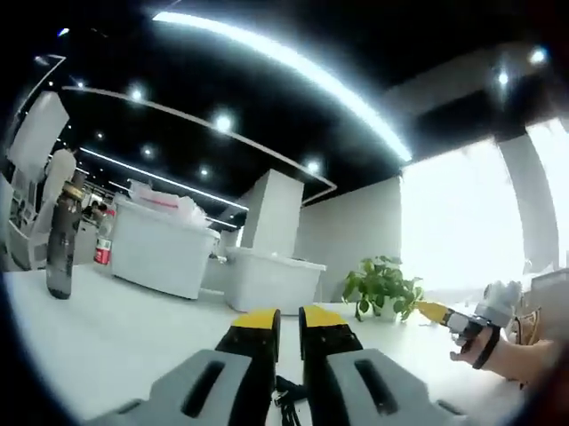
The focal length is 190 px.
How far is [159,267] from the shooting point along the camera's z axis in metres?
0.506

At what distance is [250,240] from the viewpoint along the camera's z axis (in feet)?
9.751

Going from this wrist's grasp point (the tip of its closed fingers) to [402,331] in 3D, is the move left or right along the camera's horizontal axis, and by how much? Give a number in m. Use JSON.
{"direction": "right", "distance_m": 0.424}

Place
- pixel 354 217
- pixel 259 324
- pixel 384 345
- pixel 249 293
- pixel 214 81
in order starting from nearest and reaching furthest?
pixel 259 324 < pixel 384 345 < pixel 249 293 < pixel 214 81 < pixel 354 217

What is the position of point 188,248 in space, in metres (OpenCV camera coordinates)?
(-0.349, 0.109, 0.564)

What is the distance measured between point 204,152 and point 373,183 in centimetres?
324.1

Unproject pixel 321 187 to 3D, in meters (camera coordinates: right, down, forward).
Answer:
(0.651, -0.618, 3.910)

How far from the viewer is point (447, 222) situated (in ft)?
5.650

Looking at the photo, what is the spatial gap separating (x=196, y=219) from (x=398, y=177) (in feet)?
9.597

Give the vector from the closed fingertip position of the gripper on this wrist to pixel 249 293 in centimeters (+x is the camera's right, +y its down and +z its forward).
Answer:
(-14.5, 22.4, 49.8)

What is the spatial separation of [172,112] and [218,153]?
4.283 ft

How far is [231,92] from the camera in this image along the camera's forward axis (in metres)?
2.009

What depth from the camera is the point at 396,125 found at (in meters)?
1.934

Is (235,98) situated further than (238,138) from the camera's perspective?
No

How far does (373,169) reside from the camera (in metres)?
2.942

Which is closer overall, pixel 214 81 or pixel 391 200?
pixel 214 81

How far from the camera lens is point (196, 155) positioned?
340.9 cm

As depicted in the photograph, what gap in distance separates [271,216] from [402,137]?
2.365 metres

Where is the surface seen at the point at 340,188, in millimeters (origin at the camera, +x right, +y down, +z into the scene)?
(1009, -578, 3715)

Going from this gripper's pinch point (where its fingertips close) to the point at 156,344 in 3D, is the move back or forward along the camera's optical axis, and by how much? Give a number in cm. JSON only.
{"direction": "forward", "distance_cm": 7.4}

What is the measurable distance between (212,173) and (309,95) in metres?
2.895

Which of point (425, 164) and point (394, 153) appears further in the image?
point (394, 153)

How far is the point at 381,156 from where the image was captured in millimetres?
2628

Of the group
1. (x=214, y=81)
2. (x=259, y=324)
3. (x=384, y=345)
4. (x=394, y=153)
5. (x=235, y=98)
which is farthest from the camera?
(x=394, y=153)

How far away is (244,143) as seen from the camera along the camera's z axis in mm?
2951

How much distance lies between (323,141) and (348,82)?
3.691 ft

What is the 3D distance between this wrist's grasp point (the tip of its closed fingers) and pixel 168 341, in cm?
30.2
